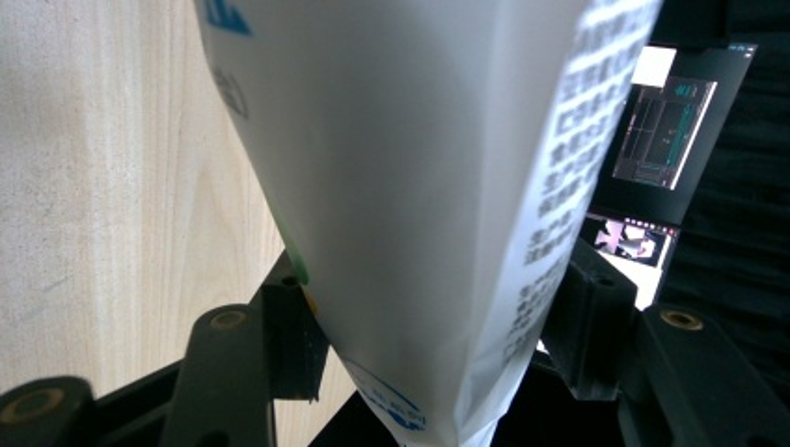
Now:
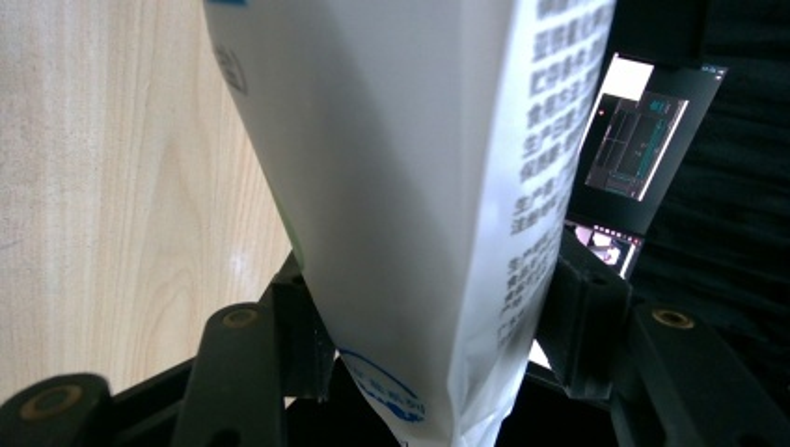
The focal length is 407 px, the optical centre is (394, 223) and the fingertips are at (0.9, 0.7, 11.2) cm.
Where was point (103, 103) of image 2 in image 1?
[140, 137]
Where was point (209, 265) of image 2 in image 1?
[246, 287]
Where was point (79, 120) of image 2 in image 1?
[118, 155]
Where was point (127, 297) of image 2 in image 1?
[171, 323]
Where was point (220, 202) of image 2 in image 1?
[254, 224]
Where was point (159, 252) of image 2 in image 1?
[198, 277]
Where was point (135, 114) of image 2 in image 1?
[169, 145]
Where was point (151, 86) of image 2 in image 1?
[183, 116]
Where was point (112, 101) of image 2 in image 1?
[148, 134]
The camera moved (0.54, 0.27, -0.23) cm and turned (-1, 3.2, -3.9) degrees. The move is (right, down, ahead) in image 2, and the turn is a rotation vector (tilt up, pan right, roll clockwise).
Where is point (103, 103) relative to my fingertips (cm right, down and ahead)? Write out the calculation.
Match in image 1: (140, 137)
Lens distortion: small
Corrected for the turn = (140, 137) rotated by (1, -3.2, 3.9) degrees = (113, 108)
Shift in x = 113 - 103 = 10 px
Pixels from centre = 113 - 394 = -281 px
Depth = (focal length · move right - pixels from centre · move ahead) / shift = (407 · 0.54 - (-281) · (-0.23)) / 10 = (219.78 - 64.63) / 10 = 155.15 / 10 = 15.5 cm
Right of the camera = (x - centre x) · depth / focal length = (103 - 394) · 15.5 / 407 = -11.1 cm
Down from the camera = (y - centre y) · depth / focal length = (103 - 223) · 15.5 / 407 = -4.6 cm
From the fingertips = (right, down, depth) - fingertips = (-11.1, -4.6, 15.5) - (0.9, 0.7, 11.2) = (-12.0, -5.3, 4.3) cm
Between the fingers? no
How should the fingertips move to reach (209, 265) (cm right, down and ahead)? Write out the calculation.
Match in image 1: (246, 287)
Lens distortion: small
Corrected for the turn = (246, 287) rotated by (1, -3.2, 3.9) degrees = (216, 270)
Shift in x = 216 - 209 = 7 px, too small to triangulate
Estimated depth ≈ 24.9 cm
Right of the camera = (x - centre x) · depth / focal length = (209 - 394) · 24.9 / 407 = -11.3 cm
Down from the camera = (y - centre y) · depth / focal length = (265 - 223) · 24.9 / 407 = 2.6 cm
From the fingertips = (right, down, depth) - fingertips = (-11.3, 2.6, 24.9) - (0.9, 0.7, 11.2) = (-12.2, 1.9, 13.7) cm
Between the fingers? no
